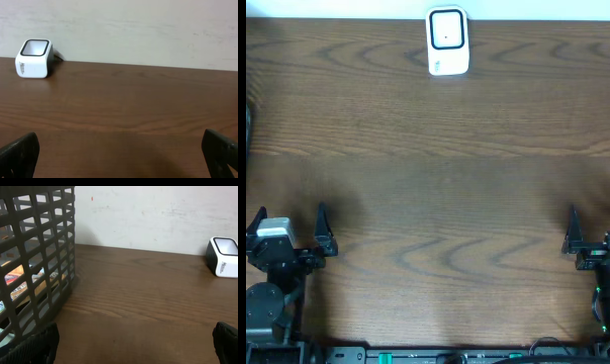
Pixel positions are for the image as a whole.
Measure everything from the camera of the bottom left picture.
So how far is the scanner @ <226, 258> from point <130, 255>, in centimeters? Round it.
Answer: 29 centimeters
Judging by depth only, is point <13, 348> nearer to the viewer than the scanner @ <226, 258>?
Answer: yes
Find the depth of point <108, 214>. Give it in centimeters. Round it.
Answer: 56 centimeters
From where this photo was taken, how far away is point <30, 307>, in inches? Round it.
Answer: 9 inches
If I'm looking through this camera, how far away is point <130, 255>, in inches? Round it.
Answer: 22 inches
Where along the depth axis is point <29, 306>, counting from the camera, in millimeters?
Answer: 230 millimeters
